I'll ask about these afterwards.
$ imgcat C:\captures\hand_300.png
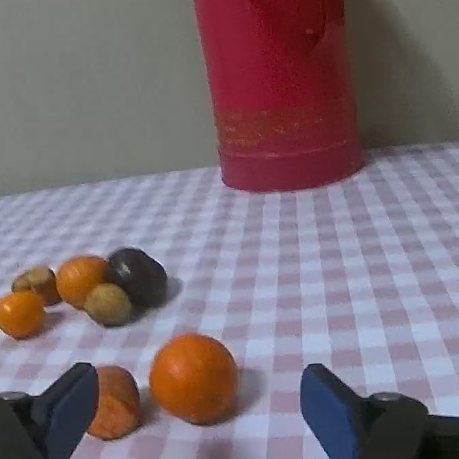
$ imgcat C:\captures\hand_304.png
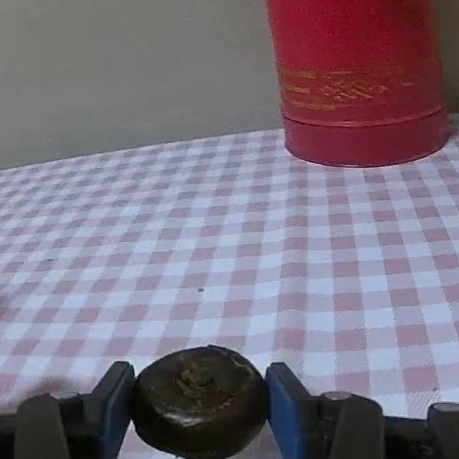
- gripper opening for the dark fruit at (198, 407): 0.03 m
